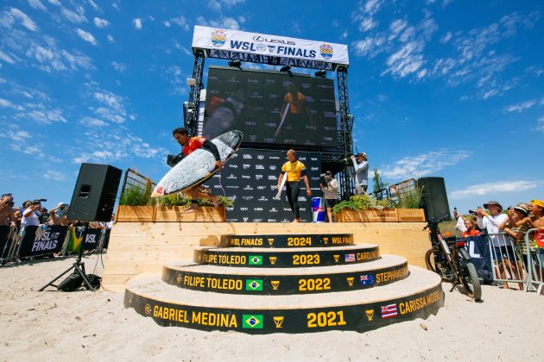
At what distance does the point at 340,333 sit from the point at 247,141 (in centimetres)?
1294

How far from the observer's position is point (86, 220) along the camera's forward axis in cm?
422

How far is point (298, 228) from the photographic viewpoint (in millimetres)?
4941

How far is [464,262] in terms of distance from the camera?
390cm

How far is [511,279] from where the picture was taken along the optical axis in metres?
4.84

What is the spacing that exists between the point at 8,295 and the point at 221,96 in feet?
43.1

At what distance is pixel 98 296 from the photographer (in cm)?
387

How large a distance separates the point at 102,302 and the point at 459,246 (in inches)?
230

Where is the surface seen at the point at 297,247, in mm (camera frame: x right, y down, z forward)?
(410, 1078, 3777)

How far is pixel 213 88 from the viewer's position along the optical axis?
48.5ft

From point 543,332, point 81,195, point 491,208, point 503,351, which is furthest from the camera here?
point 491,208

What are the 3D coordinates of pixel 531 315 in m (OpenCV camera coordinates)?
(3.36, 1.75, 3.04)

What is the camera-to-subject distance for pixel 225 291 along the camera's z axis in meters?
2.87

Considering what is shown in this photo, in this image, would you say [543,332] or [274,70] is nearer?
[543,332]

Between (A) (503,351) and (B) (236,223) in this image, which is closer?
(A) (503,351)

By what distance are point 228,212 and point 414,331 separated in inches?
431

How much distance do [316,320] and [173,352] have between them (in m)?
1.31

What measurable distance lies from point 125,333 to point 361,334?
7.73 ft

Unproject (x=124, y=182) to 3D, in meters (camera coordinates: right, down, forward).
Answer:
(-3.14, 0.03, 5.00)

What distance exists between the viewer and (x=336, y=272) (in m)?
2.88

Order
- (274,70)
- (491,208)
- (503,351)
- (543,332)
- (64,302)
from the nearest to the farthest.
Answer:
(503,351) < (543,332) < (64,302) < (491,208) < (274,70)

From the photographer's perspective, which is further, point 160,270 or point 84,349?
point 160,270

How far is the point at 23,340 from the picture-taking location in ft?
7.45
